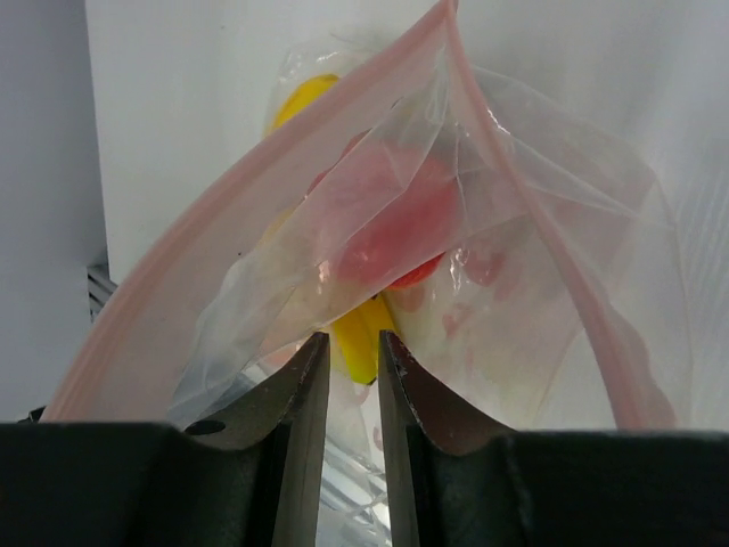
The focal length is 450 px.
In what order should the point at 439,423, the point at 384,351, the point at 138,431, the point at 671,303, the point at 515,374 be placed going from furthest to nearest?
the point at 515,374 → the point at 671,303 → the point at 384,351 → the point at 439,423 → the point at 138,431

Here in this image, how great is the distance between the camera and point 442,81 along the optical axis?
0.238m

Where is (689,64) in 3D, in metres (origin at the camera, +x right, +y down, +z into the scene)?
(0.126, -0.082, 0.171)

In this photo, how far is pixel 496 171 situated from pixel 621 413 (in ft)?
0.436

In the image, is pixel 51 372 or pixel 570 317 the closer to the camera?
pixel 570 317

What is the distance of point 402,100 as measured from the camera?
0.256 m

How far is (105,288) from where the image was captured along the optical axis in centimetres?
62.4

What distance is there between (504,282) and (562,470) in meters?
0.217

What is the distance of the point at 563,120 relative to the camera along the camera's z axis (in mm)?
204

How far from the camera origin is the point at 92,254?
65.6 cm

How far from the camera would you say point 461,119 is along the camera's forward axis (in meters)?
0.235

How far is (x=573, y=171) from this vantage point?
0.205 metres

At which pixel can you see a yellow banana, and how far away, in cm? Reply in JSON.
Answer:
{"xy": [355, 343], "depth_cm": 27.5}

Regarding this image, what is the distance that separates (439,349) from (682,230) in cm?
14.2

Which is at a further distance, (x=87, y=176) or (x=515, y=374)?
(x=87, y=176)

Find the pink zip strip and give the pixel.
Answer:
(213,201)

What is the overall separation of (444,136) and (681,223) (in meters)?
0.120

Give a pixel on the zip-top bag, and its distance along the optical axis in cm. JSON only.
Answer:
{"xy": [547, 194], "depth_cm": 21.5}

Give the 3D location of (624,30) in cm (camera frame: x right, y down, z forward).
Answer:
(10.7, -10.2, 18.2)

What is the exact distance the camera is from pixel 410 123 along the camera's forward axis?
10.00 inches
